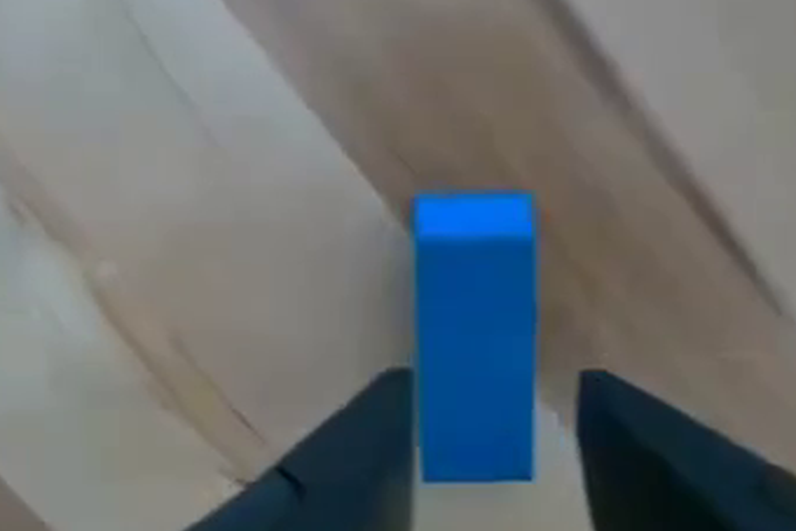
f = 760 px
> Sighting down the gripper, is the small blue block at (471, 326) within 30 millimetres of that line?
yes
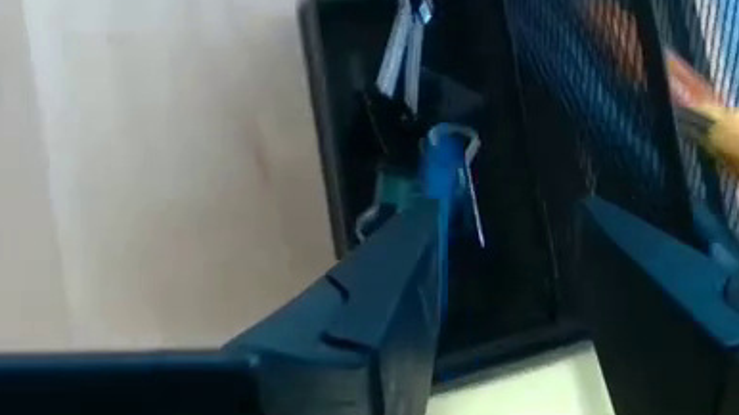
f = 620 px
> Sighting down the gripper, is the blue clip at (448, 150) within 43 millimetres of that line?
yes
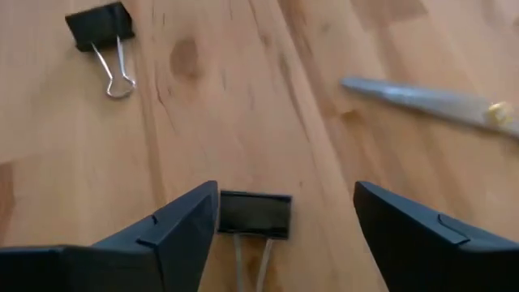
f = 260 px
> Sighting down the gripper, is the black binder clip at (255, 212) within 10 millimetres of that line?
no
